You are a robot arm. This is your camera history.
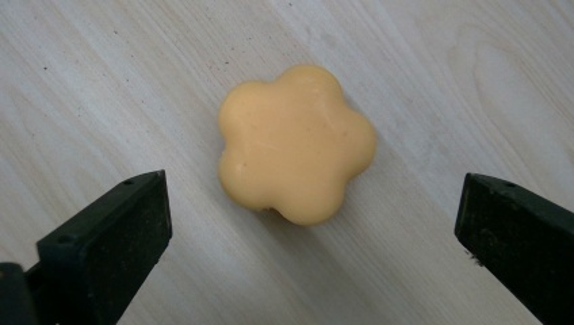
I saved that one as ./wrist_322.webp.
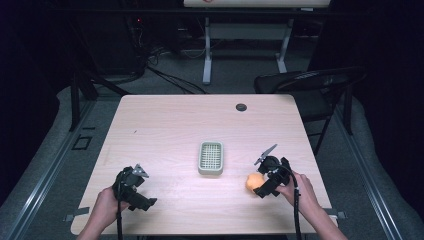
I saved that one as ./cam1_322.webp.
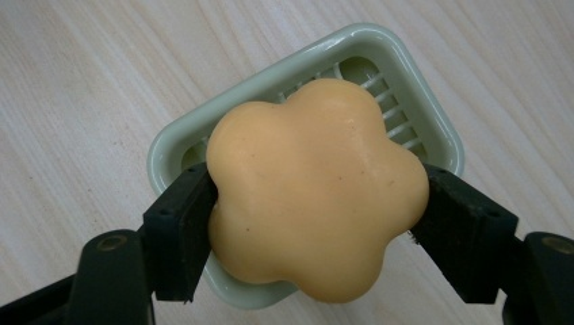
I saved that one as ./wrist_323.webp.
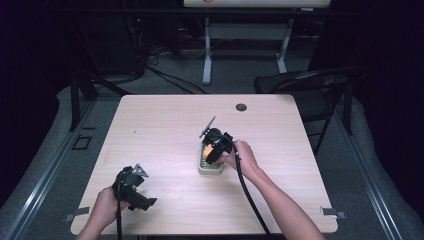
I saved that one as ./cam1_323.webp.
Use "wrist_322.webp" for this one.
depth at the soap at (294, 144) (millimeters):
110
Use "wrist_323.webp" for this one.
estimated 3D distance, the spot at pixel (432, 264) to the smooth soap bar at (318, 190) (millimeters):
118
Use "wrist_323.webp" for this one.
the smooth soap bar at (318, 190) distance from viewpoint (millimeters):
74
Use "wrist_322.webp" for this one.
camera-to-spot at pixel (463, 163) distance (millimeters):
146
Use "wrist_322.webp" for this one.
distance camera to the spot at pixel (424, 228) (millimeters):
145
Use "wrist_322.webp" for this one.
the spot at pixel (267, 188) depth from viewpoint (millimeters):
111
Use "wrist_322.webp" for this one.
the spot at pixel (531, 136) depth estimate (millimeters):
147
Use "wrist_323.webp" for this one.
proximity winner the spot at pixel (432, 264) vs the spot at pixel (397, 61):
spot at pixel (397, 61)
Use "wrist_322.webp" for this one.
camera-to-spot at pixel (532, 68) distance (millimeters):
148
